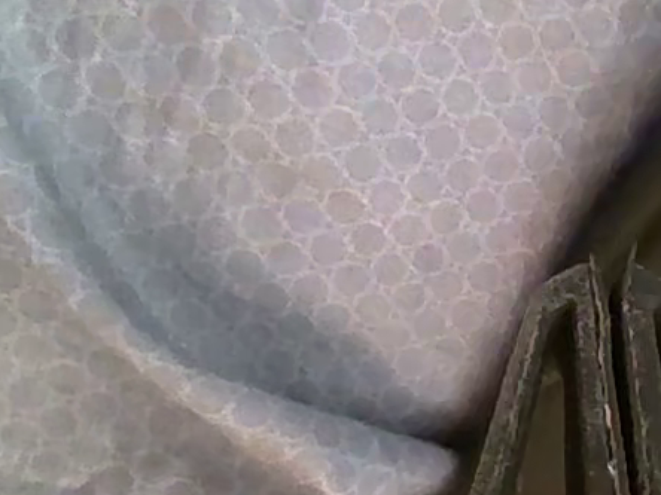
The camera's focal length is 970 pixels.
The spot at 355,171 — depth?
[A] 32.0 cm
[B] 56.4 cm
[C] 18.2 cm
-> [C]
The spot at 142,275 — depth?
[A] 6.8 cm
[B] 30.7 cm
[C] 11.2 cm
[D] 18.5 cm
-> [D]
The spot at 582,243 — depth?
[A] 19.5 cm
[B] 38.7 cm
-> [A]
The spot at 456,260 — depth?
[A] 36.2 cm
[B] 19.2 cm
-> [B]
